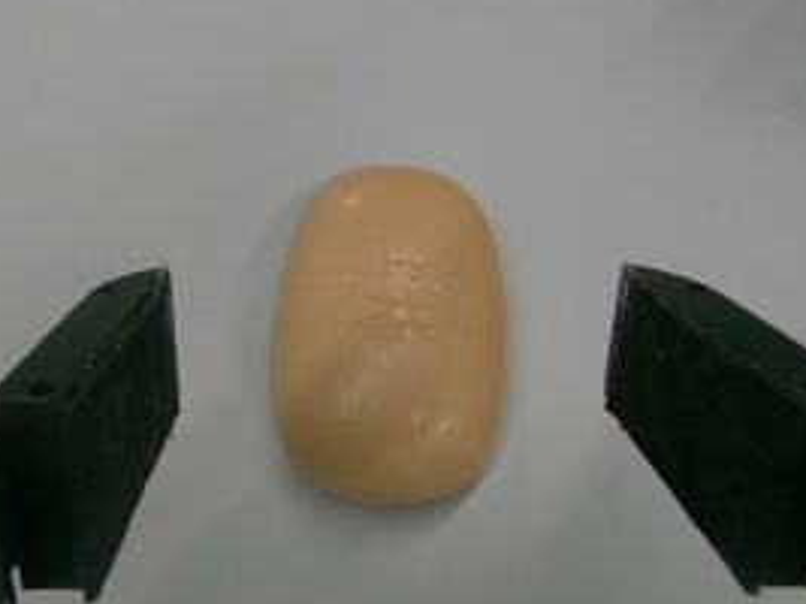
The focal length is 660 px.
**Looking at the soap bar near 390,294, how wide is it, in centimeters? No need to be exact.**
5 centimeters

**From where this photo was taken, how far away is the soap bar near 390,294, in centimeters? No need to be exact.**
16 centimeters

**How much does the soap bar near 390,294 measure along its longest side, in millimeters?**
87 millimeters

